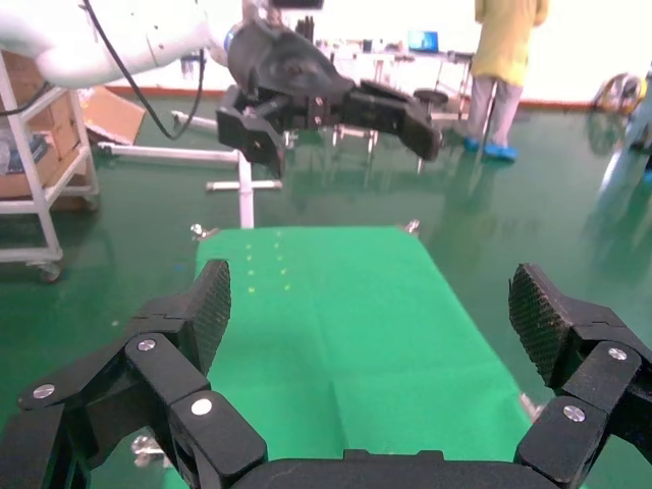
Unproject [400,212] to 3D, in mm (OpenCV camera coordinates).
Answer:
(518, -220, 3049)

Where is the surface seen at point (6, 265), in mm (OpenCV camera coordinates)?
(-1559, 103, 2222)

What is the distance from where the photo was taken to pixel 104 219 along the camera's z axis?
2638 millimetres

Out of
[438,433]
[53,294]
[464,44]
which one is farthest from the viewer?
[464,44]

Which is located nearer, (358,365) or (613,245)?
(358,365)

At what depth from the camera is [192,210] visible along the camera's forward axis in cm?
274.7

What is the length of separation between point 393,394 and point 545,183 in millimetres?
3293

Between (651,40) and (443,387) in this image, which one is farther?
(651,40)

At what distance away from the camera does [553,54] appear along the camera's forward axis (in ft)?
16.271

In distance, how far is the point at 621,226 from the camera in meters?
2.922

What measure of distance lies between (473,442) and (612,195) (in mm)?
3421

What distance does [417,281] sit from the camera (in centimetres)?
101.5

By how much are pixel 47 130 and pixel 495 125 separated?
10.509ft

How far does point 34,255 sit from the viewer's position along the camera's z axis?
6.992 ft

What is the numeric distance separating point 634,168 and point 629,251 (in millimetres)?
1584

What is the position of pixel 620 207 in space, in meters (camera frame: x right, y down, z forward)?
(2.179, -0.275, 3.171)

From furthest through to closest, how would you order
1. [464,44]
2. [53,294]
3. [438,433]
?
[464,44] → [53,294] → [438,433]

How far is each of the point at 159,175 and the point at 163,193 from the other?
295mm

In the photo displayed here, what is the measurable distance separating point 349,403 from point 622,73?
19.520 feet

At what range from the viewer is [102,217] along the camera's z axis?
2.653 metres

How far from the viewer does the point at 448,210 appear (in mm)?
3078

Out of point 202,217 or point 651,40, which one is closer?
point 202,217

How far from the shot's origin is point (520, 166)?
12.417 ft
